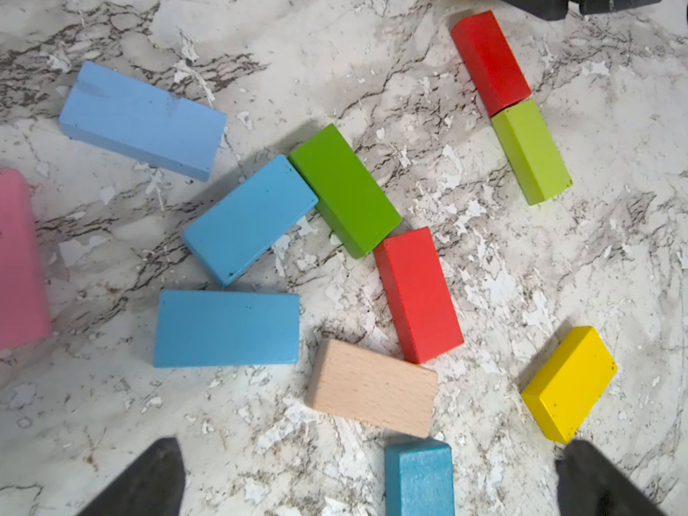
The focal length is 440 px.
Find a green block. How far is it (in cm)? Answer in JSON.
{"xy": [355, 206], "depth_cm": 22.2}
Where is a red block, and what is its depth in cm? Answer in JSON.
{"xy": [408, 261], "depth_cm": 22.7}
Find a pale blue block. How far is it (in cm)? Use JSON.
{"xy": [121, 115], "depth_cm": 18.6}
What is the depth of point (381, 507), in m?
0.210
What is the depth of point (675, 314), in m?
0.326
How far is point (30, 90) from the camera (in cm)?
18.9
